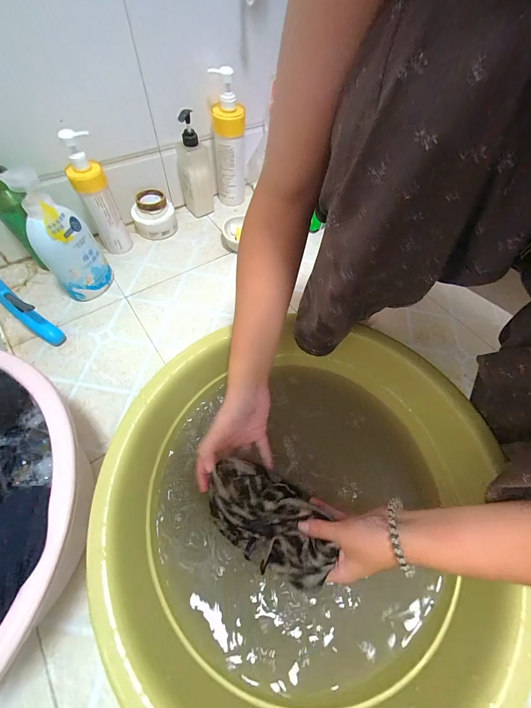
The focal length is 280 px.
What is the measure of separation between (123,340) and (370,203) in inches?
20.58

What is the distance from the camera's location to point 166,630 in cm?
29.0

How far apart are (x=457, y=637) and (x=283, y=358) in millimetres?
365

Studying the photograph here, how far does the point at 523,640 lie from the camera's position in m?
0.254

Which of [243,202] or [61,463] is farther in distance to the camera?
[243,202]

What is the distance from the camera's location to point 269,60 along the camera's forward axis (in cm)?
70.0

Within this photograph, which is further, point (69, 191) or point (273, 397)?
point (69, 191)

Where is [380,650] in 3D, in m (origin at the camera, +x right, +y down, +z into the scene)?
(0.125, 0.323, 0.306)

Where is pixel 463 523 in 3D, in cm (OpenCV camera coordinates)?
(18.4, 15.8, 26.2)

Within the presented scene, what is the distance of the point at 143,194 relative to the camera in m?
0.706

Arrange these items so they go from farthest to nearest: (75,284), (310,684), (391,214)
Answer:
(75,284) > (310,684) > (391,214)

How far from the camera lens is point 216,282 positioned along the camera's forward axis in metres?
0.669

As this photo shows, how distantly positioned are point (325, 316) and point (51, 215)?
49.4 centimetres

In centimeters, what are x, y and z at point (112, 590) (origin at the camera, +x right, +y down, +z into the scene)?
(-14.5, 22.5, 26.7)

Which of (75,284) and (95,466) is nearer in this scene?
(95,466)

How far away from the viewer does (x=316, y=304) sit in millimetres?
313

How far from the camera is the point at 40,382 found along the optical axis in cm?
34.6

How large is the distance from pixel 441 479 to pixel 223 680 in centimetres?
34.3

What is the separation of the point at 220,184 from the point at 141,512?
0.801m

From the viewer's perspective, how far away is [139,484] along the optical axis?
1.107ft

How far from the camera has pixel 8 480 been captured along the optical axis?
303 millimetres

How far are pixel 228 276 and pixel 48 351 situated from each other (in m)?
0.404

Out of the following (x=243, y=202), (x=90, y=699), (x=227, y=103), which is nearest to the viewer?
(x=90, y=699)
